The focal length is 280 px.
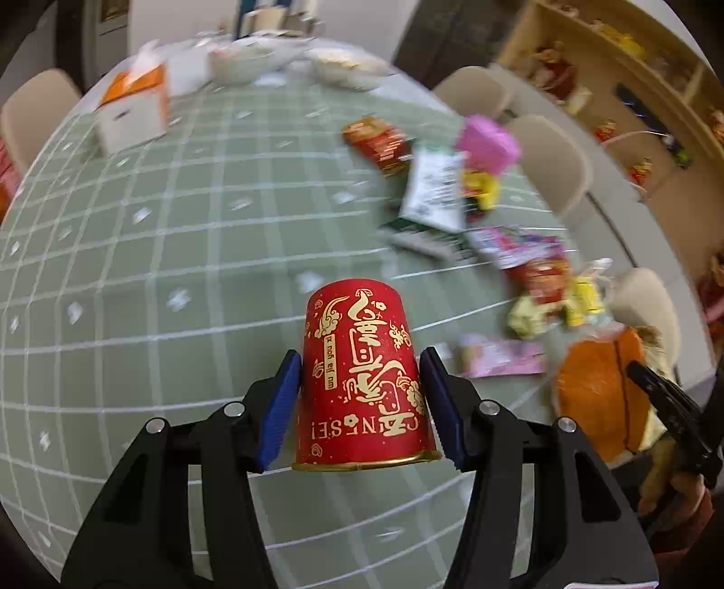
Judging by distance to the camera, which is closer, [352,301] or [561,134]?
[352,301]

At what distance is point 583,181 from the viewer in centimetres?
65.5

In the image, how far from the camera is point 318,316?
0.388 feet

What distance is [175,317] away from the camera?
15.8 centimetres

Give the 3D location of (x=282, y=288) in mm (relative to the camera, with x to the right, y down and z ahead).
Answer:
(-56, 0, 195)

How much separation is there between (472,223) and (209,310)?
291mm

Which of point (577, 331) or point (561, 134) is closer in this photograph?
point (577, 331)

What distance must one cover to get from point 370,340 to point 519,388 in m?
0.194

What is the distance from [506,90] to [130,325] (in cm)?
138.8

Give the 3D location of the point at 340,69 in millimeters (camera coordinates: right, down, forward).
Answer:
(-32, -367, 359)

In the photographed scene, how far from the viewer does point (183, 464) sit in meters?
0.060

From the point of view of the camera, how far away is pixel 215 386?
0.148 metres

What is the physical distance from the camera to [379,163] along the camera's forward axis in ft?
0.996

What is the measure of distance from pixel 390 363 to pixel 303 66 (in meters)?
0.636

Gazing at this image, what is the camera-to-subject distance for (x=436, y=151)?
0.917 ft

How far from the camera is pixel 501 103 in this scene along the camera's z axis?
0.879 metres

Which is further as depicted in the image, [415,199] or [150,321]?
[415,199]

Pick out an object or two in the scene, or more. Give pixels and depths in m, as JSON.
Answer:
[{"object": "red paper cup", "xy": [362, 376], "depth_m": 0.094}, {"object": "green checked tablecloth", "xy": [180, 253], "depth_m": 0.182}]
